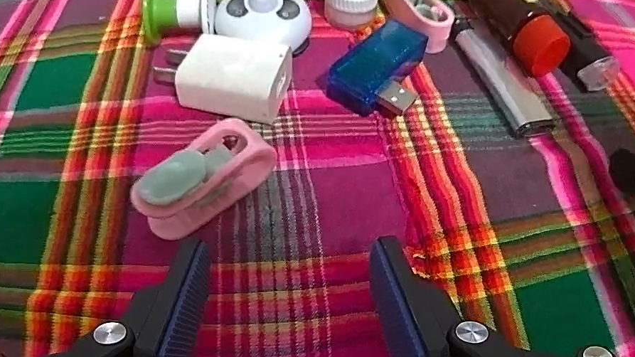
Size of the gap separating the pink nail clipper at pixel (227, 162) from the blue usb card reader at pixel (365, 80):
4 cm
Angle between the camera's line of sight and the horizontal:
54°
